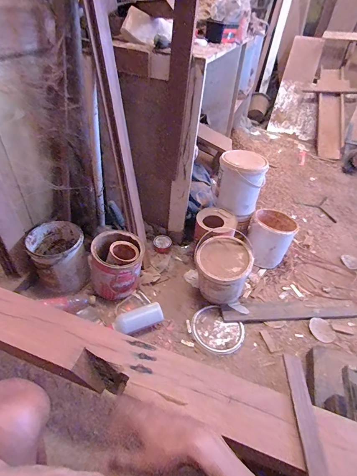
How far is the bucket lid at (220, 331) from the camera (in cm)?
91.3
